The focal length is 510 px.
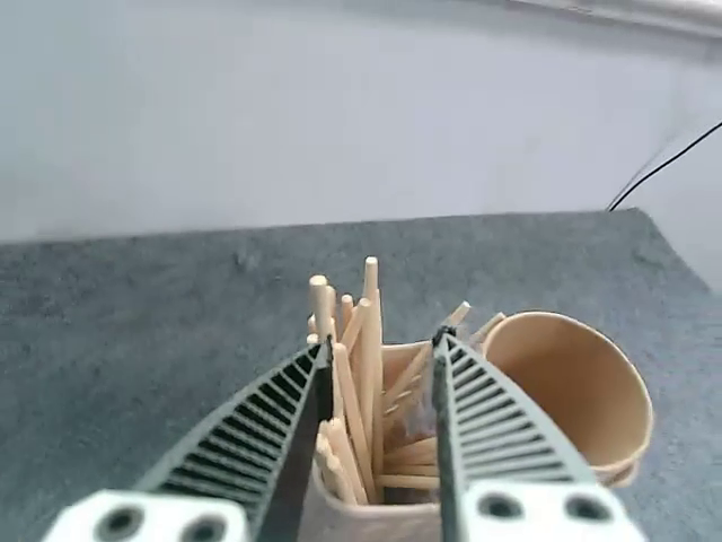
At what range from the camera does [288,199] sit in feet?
1.590

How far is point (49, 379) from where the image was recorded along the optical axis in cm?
35.6

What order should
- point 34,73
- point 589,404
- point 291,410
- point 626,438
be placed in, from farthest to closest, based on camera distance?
point 34,73 → point 589,404 → point 626,438 → point 291,410

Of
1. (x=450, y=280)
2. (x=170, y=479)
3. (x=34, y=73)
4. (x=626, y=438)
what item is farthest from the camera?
(x=450, y=280)

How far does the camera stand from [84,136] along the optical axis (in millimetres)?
377

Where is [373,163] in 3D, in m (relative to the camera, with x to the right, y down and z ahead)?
(0.013, -0.102, 0.486)

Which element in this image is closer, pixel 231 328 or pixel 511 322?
pixel 511 322

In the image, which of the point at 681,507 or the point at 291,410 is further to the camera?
the point at 681,507

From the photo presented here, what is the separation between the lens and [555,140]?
0.544 m

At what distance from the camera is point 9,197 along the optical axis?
0.393 meters

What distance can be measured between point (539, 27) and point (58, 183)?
16.19 inches

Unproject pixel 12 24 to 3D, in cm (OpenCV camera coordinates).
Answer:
(-21.3, -15.1, 30.9)

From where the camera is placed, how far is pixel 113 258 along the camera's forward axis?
44.1cm

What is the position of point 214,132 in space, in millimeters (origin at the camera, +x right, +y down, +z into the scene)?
(-117, -111, 410)

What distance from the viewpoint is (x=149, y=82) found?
363 millimetres

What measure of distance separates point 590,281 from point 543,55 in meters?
0.248

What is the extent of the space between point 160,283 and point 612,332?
0.434m

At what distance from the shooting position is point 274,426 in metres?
0.100

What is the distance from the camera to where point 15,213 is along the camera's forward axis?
1.333 ft

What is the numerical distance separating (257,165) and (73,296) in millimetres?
182

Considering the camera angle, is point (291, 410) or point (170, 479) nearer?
point (170, 479)

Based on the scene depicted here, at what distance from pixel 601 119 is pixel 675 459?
33.8 cm

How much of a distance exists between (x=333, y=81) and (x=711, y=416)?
45.0 cm
